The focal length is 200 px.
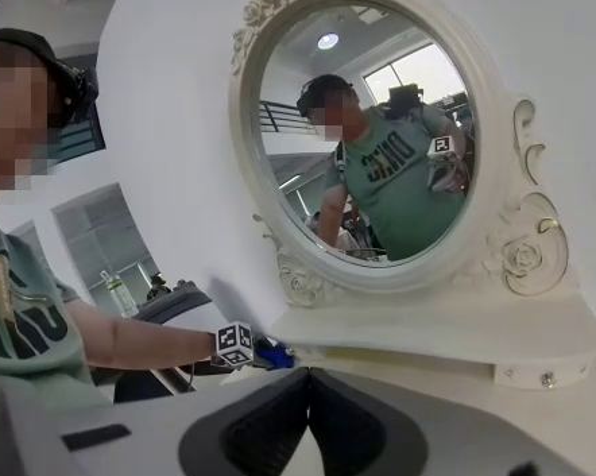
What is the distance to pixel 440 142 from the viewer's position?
284 millimetres

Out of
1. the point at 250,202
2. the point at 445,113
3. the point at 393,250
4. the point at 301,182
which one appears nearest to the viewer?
the point at 445,113

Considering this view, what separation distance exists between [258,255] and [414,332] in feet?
1.66

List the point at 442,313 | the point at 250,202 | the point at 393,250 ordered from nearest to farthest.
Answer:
the point at 442,313 → the point at 393,250 → the point at 250,202

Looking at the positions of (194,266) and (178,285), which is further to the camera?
(194,266)

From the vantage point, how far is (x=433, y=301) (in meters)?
0.34

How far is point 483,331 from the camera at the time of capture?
234 mm

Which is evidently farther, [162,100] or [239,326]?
[162,100]

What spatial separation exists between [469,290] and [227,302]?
104.1cm

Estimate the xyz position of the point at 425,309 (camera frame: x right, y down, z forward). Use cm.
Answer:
(25.8, 13.9, 35.2)

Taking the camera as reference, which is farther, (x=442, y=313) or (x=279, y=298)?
(x=279, y=298)

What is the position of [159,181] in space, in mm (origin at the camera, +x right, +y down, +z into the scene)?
(-759, -329, 1024)

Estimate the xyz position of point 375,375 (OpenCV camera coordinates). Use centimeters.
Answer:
(16.4, 28.8, 35.5)

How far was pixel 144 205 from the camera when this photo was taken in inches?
55.37

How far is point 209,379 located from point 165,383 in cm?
16.3

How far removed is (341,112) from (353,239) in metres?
0.28

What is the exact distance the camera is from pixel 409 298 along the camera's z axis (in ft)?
1.23

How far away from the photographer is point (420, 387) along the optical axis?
27.7 cm

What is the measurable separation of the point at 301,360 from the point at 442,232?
47.5 cm

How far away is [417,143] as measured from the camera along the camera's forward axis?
0.32 metres

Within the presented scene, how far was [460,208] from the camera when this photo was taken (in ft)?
0.95

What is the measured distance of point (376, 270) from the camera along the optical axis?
0.42 m

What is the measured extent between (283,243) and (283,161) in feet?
0.69
